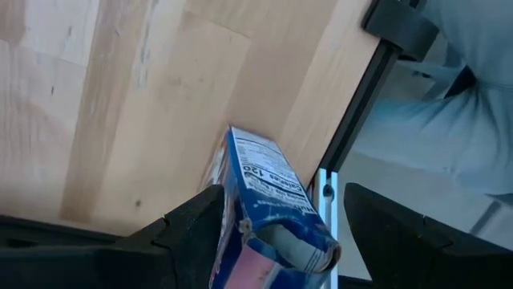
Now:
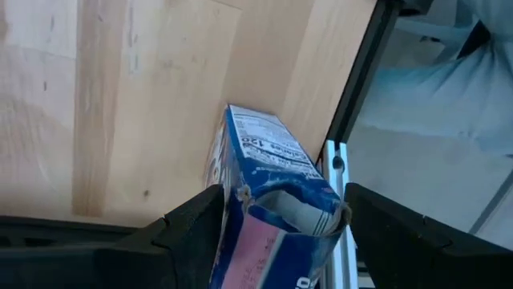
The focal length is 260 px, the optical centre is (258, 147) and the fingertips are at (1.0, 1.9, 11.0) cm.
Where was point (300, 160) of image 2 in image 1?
[296, 192]
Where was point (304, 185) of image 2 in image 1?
[300, 222]
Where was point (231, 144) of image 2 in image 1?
[232, 170]
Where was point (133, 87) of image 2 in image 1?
[139, 100]
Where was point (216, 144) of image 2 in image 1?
[215, 163]
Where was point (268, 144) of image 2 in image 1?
[268, 174]
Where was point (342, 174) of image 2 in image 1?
[331, 203]
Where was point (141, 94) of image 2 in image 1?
[146, 107]
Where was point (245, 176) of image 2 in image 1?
[246, 208]
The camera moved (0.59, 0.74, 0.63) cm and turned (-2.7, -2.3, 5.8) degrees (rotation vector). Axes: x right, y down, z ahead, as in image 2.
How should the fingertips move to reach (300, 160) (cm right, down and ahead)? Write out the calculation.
Same point in image 1: (296, 192)
Lens distortion: small
With the camera's turn undone = (296, 192) rotated by (2.7, 2.3, -5.8) degrees = (310, 175)
Parallax in y = 175 − 160 = 15 px
Pixels from centre = 175 − 147 = 28 px
Depth = (focal length × move down − pixels from centre × move ahead) / parallax = (260 × 0.74 − 28 × 0.63) / 15 = (192.4 − 17.64) / 15 = 174.76 / 15 = 11.7 cm
Right of the camera = (x − centre x) × depth / focal length = (300 − 258) × 11.7 / 260 = 1.9 cm
Down from the camera = (y − centre y) × depth / focal length = (160 − 147) × 11.7 / 260 = 0.6 cm
From the fingertips = (right, down, depth) − fingertips = (1.9, 0.6, 11.7) − (1.0, 1.9, 11.0) = (0.9, -1.3, 0.7) cm
Would closing now pinch that exact spot? maybe
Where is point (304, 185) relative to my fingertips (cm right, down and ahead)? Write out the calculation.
Same point in image 1: (300, 222)
Lens distortion: small
With the camera's turn undone = (300, 222) rotated by (2.7, 2.3, -5.8) degrees = (317, 204)
Parallax in y = 204 − 185 = 19 px
Pixels from centre = 204 − 147 = 57 px
Depth = (focal length × move down − pixels from centre × move ahead) / parallax = (260 × 0.74 − 57 × 0.63) / 19 = (192.4 − 35.91) / 19 = 156.49 / 19 = 8.2 cm
Right of the camera = (x − centre x) × depth / focal length = (304 − 258) × 8.2 / 260 = 1.5 cm
Down from the camera = (y − centre y) × depth / focal length = (185 − 147) × 8.2 / 260 = 1.2 cm
From the fingertips = (right, down, depth) − fingertips = (1.5, 1.2, 8.2) − (1.0, 1.9, 11.0) = (0.5, -0.7, -2.8) cm
Would closing now pinch that exact spot? maybe
